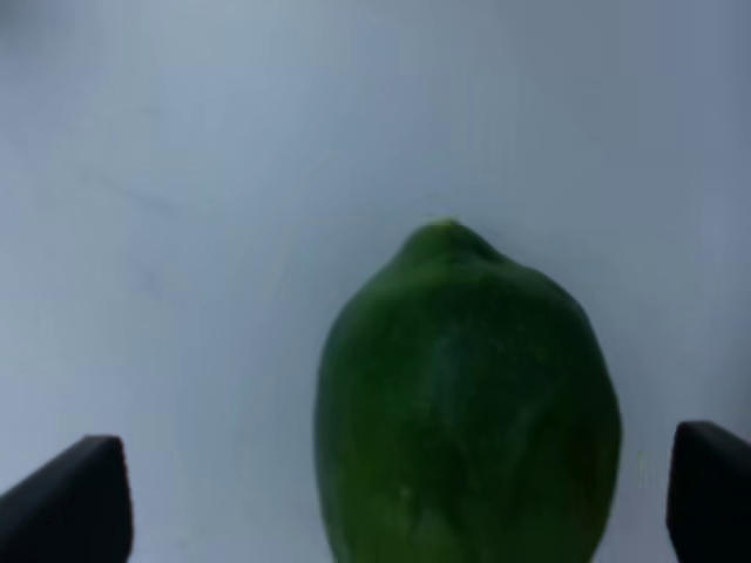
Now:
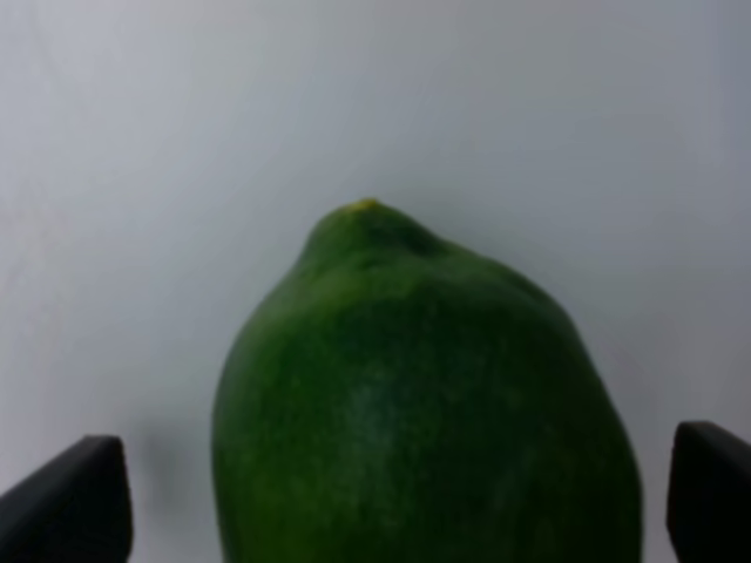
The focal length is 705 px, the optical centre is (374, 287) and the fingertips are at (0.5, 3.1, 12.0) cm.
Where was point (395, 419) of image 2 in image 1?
[461, 357]
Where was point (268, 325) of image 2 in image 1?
[377, 294]
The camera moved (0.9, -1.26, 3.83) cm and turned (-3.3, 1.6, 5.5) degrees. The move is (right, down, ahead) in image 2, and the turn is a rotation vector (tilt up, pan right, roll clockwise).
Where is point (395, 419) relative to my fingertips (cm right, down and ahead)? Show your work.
Same point in image 1: (461, 357)
Lens distortion: small
With the camera's turn undone = (461, 357) rotated by (3.3, -1.6, -5.5) degrees = (445, 308)
Disparity in y = 308 - 419 = -111 px
Pixels from centre = 308 - 287 = 21 px
Depth = (focal length * move down - pixels from centre * move ahead) / disparity = (705 * (-1.26) - 21 * 3.83) / (-111) = (-888.3 - 80.43) / (-111) = -968.73 / (-111) = 8.7 cm
Right of the camera = (x - centre x) * depth / focal length = (395 - 374) * 8.7 / 705 = 0.3 cm
Down from the camera = (y - centre y) * depth / focal length = (419 - 287) * 8.7 / 705 = 1.6 cm
From the fingertips = (right, down, depth) - fingertips = (0.3, 1.6, 8.7) - (0.5, 3.1, 12.0) = (-0.2, -1.5, -3.3) cm
Is that point where the fingertips would close? no
